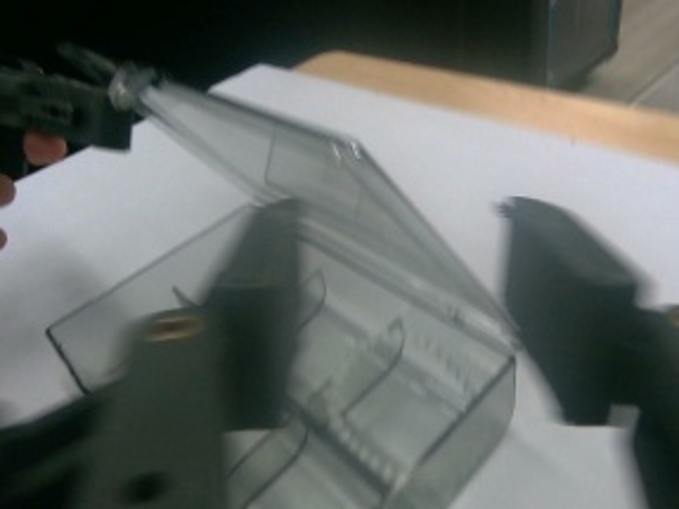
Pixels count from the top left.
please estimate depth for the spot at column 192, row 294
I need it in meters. 0.293 m or so.
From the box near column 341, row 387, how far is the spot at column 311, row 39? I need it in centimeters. ~91.3 cm
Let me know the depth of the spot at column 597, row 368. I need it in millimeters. Roughly 73 mm.
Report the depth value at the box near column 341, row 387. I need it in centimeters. It's about 24.4 cm away.
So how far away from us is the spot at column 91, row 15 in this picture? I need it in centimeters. Roughly 76.4 cm.
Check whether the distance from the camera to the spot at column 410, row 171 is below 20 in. Yes
